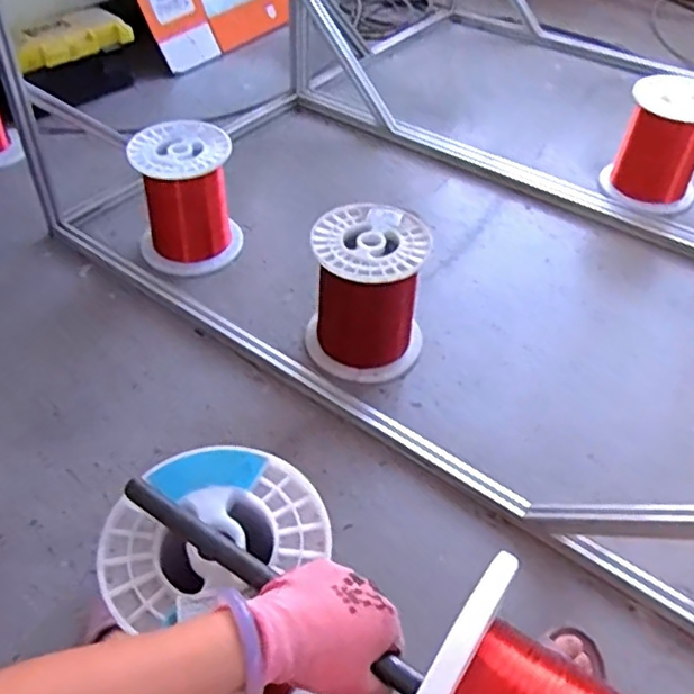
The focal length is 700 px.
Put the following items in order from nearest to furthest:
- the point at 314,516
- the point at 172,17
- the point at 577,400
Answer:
the point at 314,516 < the point at 577,400 < the point at 172,17

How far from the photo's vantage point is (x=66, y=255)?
4.618 ft

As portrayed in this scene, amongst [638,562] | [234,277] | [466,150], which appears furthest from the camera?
[466,150]

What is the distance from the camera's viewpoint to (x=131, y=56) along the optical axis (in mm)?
1898

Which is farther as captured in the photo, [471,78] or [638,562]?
[471,78]

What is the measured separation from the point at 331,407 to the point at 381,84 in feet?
3.563

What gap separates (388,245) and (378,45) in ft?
4.120

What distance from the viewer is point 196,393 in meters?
1.164

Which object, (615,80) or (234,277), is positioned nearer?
(234,277)

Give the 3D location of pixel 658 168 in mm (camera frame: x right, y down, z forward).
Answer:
(689, -398, 1584)

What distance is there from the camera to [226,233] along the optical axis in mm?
1402

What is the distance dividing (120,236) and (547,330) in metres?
0.915

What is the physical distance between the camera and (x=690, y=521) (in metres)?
0.844

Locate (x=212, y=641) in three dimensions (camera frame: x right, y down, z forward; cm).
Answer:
(-7.5, 16.4, 39.2)

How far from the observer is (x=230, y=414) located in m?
1.145

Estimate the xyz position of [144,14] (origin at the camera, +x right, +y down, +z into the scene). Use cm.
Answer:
(-55.0, -90.4, 185.8)

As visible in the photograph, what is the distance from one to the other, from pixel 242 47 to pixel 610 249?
1.233 meters

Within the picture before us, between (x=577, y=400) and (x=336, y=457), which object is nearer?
(x=336, y=457)

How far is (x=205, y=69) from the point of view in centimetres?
202.6

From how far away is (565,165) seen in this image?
1755mm

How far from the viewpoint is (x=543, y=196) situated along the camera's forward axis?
1618 mm

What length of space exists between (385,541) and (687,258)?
963mm

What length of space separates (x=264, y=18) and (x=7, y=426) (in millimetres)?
1491
